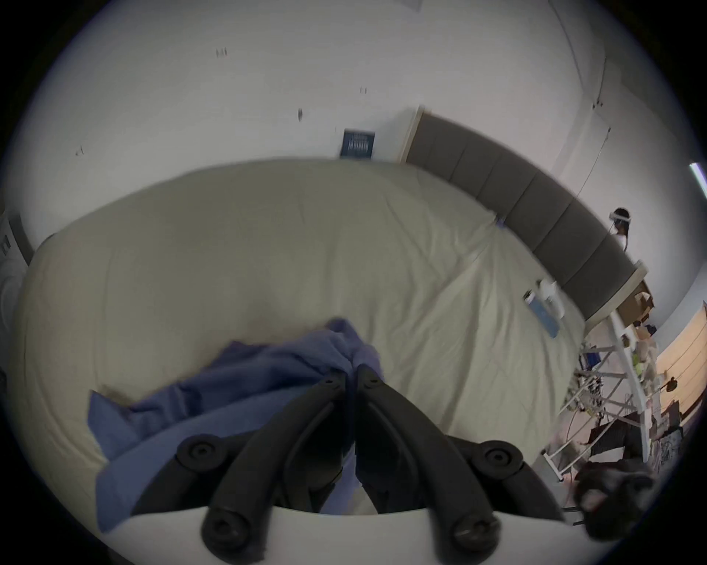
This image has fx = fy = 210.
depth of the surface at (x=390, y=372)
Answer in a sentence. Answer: In this image, the depth of the surface at (x=390, y=372) is roughly 9.6 in.
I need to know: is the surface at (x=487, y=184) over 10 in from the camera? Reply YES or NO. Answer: YES
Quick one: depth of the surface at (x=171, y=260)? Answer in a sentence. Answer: The surface at (x=171, y=260) has a depth from the camera of 10.3 in.
